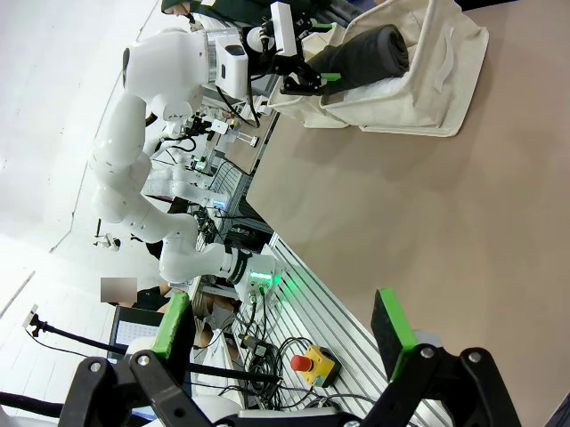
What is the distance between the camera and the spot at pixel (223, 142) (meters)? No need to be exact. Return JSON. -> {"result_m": 2.73}
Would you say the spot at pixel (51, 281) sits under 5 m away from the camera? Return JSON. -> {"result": true}
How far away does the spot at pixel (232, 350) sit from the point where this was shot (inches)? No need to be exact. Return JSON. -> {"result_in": 46}
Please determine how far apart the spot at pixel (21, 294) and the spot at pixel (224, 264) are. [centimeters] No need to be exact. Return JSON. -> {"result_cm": 304}
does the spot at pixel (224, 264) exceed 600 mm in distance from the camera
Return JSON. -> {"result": true}
